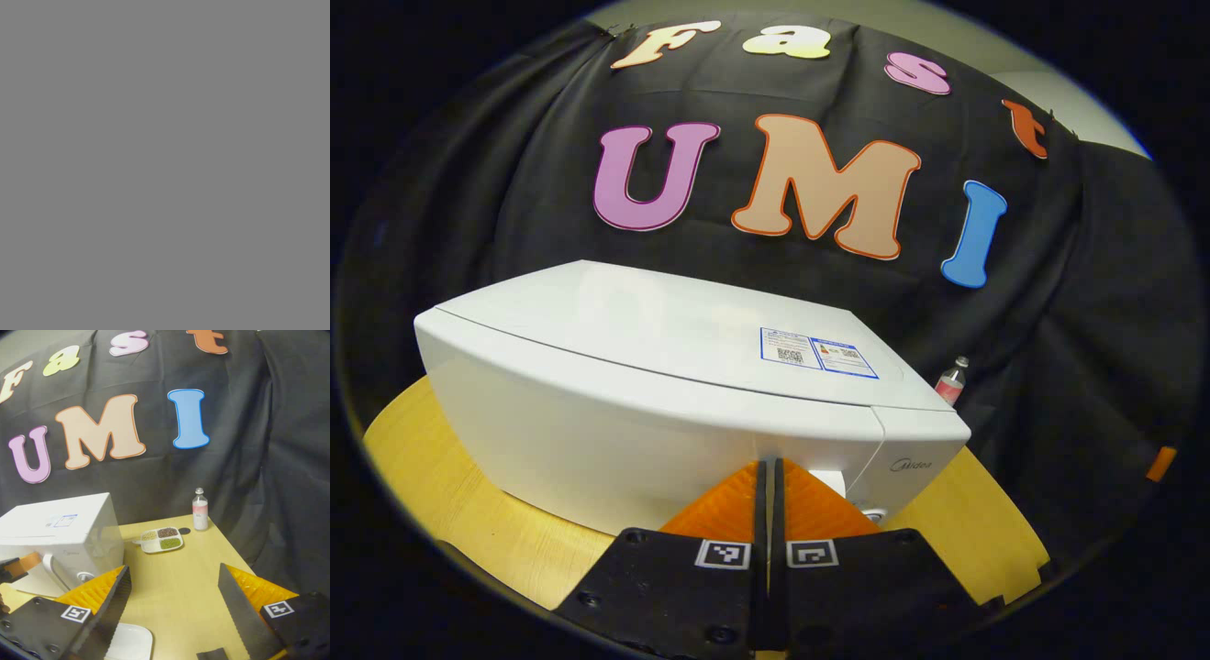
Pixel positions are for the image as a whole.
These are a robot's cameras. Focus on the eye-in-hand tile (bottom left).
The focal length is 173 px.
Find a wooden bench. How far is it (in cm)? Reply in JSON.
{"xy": [177, 584], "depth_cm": 42.9}
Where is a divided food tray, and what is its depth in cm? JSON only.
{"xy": [161, 539], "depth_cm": 64.5}
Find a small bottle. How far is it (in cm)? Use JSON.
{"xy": [199, 508], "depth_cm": 65.0}
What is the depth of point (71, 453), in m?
0.636
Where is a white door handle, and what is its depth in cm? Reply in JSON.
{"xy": [50, 570], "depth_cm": 25.7}
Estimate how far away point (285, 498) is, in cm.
67.6
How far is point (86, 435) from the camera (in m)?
0.619
